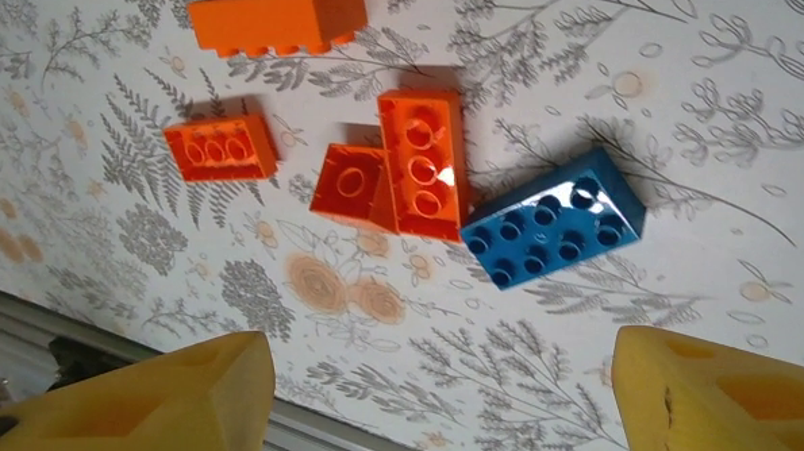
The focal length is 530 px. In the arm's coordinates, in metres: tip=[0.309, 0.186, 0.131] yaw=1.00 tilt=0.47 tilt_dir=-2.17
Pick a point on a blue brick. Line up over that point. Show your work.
Blue brick: at (554, 220)
Where the gripper would land: (586, 125)
Error right in the image ≈ -0.004 m
Error up in the image ≈ -0.029 m
Image right, in the arm's axes = (cos(yaw), sin(yaw)) = (cos(1.00), sin(1.00)) = (0.540, 0.841)
Image up, in the arm's axes = (-sin(yaw), cos(yaw)) = (-0.841, 0.540)
Move = error right * image right + error up * image up = -0.004 * (0.540, 0.841) + (-0.029) * (-0.841, 0.540) = (0.022, -0.019) m
New position = tip + move = (0.309, 0.186) + (0.022, -0.019) = (0.331, 0.167) m
Length of the move = sqrt(0.022^2 + (-0.019)^2) = 0.029 m
Lined up already (within 0.02 m)? 0.029 >= 0.02, so no
